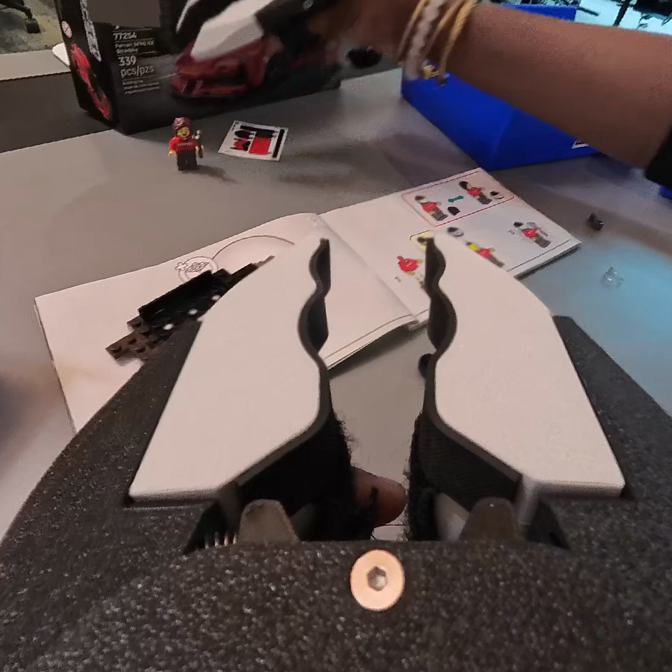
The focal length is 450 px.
### Could you estimate how far the grey table @ (20, 198) is from the camera in inches? A rough figure will do.
13

### Is the sticker sheet @ (254, 139) more remote from the camera than the black brick assembly @ (169, 313)? Yes or no?
Yes.

### Nearer to camera: pixel (569, 401), or the open instruction booklet @ (365, 273)?
pixel (569, 401)

### When you look at this photo, can you tell me which of the two, pixel (116, 465) or pixel (91, 197), is positioned farther away from the camera that took it?
pixel (91, 197)

### Range to pixel (511, 362) in inches? A rough figure will do.
3

